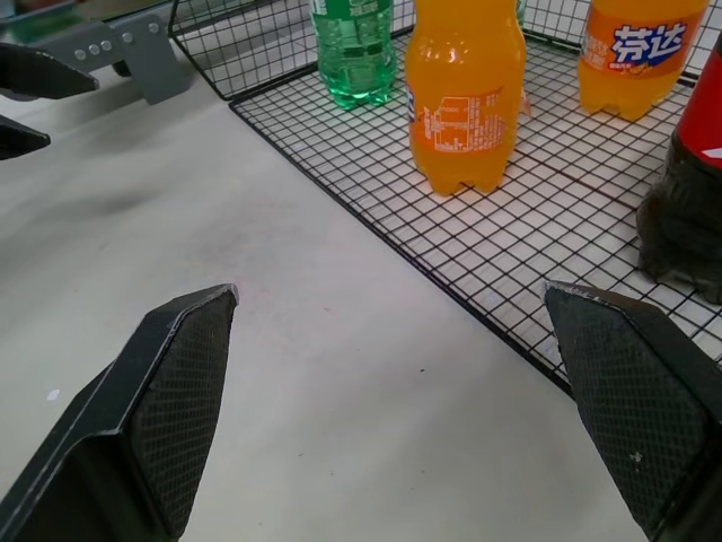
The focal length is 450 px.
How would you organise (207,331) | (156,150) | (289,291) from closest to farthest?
(207,331) → (289,291) → (156,150)

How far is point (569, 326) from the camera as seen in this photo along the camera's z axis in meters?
0.092

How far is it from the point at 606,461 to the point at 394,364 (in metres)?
0.121

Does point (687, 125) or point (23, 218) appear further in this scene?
point (23, 218)

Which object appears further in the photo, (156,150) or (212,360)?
(156,150)

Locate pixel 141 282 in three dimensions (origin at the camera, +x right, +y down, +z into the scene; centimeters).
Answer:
(-12.1, 0.8, 25.4)

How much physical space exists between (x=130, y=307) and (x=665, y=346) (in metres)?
0.243

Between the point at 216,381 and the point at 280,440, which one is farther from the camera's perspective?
the point at 280,440

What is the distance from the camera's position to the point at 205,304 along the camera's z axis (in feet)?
0.279

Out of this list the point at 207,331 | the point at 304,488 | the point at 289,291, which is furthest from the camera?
the point at 289,291

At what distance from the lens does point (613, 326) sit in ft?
0.251

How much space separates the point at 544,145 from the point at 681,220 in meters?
0.115

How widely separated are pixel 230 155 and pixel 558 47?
0.957 ft

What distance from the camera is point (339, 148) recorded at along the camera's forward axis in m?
0.320

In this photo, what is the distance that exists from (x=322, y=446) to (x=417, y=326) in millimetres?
69

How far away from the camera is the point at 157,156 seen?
0.346 metres

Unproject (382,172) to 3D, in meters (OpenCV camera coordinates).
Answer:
(0.020, -0.064, 0.294)

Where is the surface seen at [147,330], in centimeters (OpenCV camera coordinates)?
(-3.4, 1.0, 7.3)

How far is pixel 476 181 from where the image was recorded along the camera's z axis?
0.853ft

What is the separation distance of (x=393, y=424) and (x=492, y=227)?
0.125 meters

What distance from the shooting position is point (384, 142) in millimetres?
318

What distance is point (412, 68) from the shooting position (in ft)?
0.740

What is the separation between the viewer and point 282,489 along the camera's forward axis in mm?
165
